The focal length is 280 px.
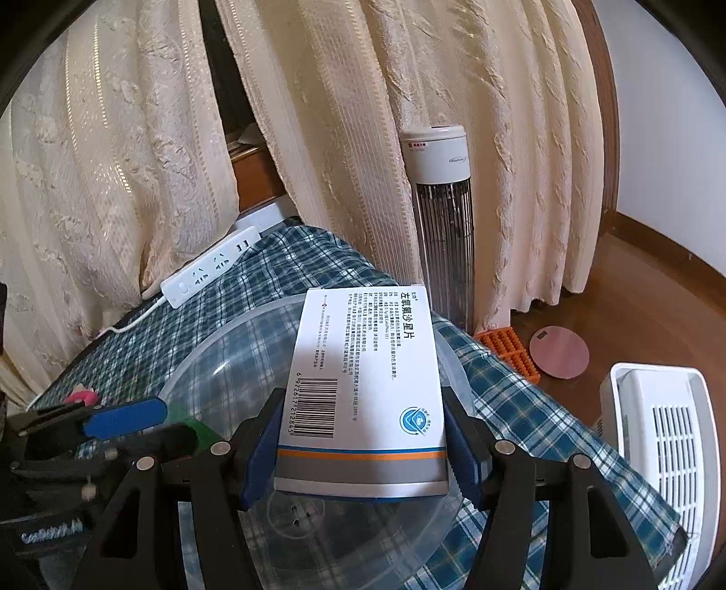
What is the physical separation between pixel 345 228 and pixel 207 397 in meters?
0.411

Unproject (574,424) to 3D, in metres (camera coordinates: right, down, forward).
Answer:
(0.123, 0.061, 0.121)

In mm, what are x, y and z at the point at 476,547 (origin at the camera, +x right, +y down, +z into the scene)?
(53, 107, 92)

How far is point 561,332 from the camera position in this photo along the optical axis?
97.0 centimetres

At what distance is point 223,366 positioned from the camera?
0.747 feet

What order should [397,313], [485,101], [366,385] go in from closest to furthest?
[366,385]
[397,313]
[485,101]

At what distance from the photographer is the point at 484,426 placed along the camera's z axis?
3.44 inches

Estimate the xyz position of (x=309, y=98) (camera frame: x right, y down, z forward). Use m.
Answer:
(-0.092, -0.369, 0.354)

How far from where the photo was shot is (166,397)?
179 millimetres

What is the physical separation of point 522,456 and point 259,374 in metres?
0.204

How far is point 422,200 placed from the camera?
18.07 inches

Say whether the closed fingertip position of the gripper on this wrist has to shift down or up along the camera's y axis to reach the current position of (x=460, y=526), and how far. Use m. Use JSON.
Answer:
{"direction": "down", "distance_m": 0.063}

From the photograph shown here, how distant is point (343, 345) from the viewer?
0.402 ft

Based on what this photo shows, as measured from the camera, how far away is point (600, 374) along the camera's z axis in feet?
2.570

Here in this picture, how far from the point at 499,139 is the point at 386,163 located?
0.349m

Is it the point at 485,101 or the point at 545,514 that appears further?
the point at 485,101

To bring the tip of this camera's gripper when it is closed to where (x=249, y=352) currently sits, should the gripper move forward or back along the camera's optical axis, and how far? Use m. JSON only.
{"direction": "forward", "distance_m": 0.110}

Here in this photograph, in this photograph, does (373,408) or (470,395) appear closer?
(373,408)

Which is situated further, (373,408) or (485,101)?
(485,101)

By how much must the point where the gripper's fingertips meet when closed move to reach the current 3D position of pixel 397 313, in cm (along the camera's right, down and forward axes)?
(1.4, -3.9, 0.2)

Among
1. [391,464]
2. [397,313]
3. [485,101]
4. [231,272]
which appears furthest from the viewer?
[485,101]

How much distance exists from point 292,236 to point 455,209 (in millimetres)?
306

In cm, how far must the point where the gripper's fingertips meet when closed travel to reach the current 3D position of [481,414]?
7.0

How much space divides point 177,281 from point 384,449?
1.349 ft

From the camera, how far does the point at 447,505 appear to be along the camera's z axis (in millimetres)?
92

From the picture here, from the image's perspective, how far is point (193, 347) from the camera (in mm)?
277

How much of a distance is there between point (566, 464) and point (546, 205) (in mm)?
1002
